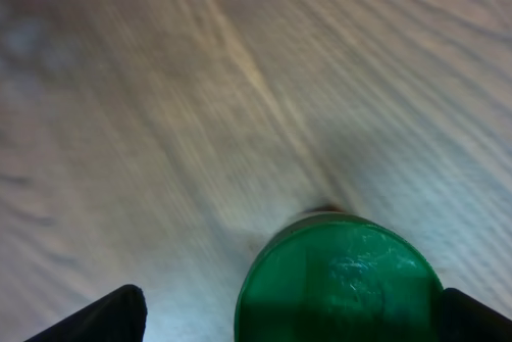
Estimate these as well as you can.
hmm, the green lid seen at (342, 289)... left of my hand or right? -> Right
